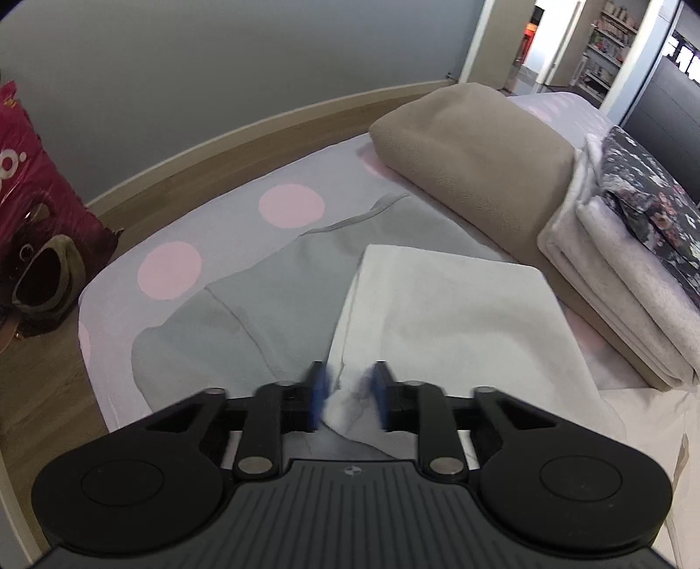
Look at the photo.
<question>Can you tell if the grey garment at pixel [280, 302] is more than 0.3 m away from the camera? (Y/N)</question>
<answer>N</answer>
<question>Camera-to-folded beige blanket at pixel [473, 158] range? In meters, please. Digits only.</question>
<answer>0.362</answer>
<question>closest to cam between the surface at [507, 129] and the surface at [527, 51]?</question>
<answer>surface at [507, 129]</answer>
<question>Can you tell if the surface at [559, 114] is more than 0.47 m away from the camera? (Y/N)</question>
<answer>Y</answer>
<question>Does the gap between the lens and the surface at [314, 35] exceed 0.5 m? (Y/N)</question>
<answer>Y</answer>
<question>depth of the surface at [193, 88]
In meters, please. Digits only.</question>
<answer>0.824</answer>
